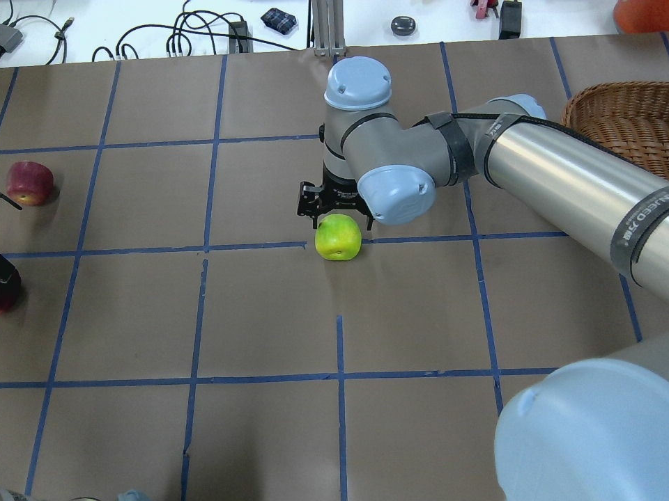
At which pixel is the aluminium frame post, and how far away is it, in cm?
(328, 22), 99.1 cm
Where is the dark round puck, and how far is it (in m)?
(403, 25), 1.175 m
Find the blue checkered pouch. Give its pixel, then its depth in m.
(283, 22), 1.208 m
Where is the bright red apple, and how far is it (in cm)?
(29, 183), 90.3 cm
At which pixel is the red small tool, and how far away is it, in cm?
(481, 7), 120.4 cm
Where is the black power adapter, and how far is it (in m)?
(511, 12), 1.176 m
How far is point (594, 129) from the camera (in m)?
0.940
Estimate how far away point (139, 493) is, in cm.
55.6
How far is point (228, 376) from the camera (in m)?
0.796
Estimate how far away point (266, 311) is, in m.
0.836
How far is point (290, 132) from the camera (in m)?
0.992
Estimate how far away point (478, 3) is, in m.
1.209
